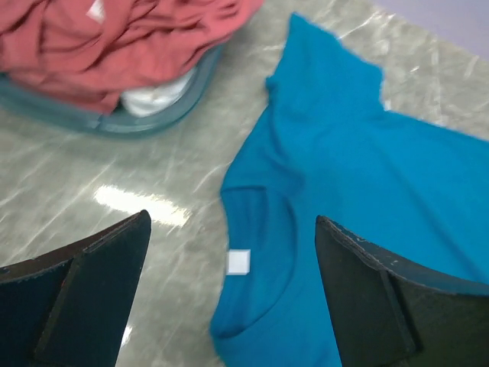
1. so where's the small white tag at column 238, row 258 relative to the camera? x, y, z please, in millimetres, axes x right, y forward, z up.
[-5, 338, -82]
